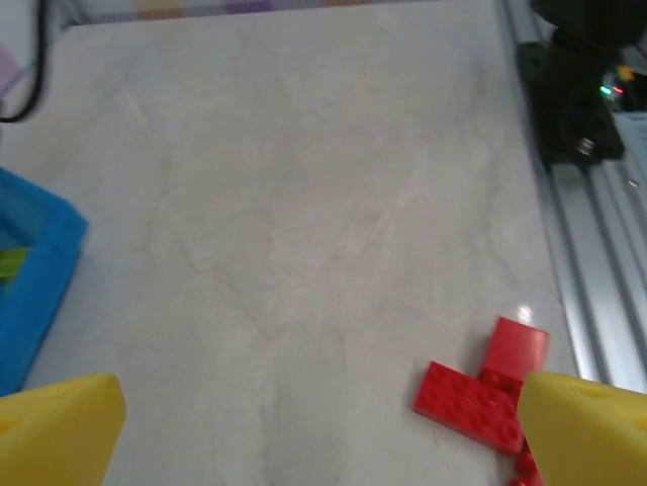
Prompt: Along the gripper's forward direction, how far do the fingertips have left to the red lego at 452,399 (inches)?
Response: Counting only the direction the gripper points, the red lego at 452,399 is ahead of the jaw tips by 4.4 in.

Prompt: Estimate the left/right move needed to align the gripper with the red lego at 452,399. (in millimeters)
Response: The left-right offset of the red lego at 452,399 with respect to the end effector is 84 mm right.

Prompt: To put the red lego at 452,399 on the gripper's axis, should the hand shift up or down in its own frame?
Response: In gripper coordinates, the vertical direction toward the red lego at 452,399 is down.

